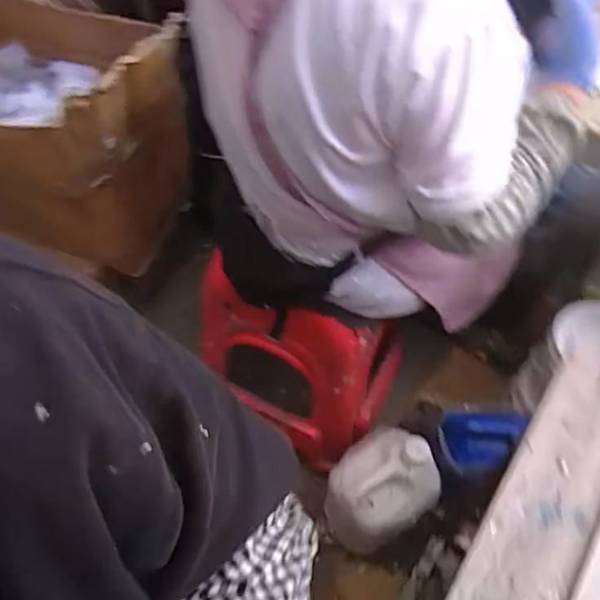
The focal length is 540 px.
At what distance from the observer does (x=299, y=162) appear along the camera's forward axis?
1.725ft

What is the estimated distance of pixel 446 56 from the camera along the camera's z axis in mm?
407

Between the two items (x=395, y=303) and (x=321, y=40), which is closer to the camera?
(x=321, y=40)

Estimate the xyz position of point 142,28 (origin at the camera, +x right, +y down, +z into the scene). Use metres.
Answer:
(-0.304, -0.525, 1.038)

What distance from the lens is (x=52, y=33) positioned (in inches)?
44.36

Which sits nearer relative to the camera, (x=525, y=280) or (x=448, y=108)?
(x=448, y=108)

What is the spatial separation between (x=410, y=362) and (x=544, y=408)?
770mm

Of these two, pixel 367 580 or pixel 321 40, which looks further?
pixel 367 580

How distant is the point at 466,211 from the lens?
525 millimetres

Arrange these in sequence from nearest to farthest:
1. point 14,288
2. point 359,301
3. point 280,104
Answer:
point 14,288 → point 280,104 → point 359,301

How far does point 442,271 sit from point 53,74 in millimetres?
976

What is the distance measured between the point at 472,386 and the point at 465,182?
83.9 cm

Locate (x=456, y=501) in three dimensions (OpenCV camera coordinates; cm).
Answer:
(31.8, 40.9, 109.1)

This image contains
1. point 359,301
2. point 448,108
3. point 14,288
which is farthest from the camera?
point 359,301

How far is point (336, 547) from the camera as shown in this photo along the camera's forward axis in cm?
110.9

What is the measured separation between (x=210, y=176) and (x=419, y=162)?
94.7 centimetres

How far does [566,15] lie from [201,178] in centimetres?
96.6

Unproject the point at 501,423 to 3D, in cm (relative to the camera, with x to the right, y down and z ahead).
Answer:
(36.2, 22.2, 96.6)

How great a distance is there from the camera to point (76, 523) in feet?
0.598

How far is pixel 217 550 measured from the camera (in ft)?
1.031

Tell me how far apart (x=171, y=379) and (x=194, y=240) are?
4.364 ft

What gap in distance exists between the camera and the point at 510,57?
0.447m

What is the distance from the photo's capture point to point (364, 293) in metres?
0.739
